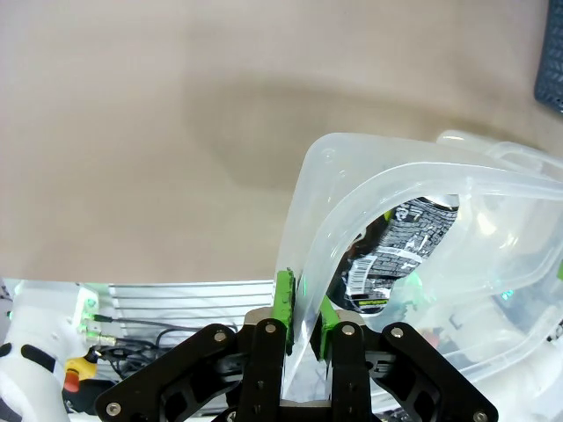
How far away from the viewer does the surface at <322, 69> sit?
about 272 millimetres
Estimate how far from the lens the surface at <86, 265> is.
about 322 millimetres
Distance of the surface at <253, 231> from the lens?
about 351 millimetres
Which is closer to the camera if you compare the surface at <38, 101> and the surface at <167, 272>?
the surface at <38, 101>
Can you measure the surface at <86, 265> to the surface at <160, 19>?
about 276 millimetres
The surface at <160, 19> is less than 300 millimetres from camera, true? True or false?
true
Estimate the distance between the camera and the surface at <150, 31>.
about 219 millimetres
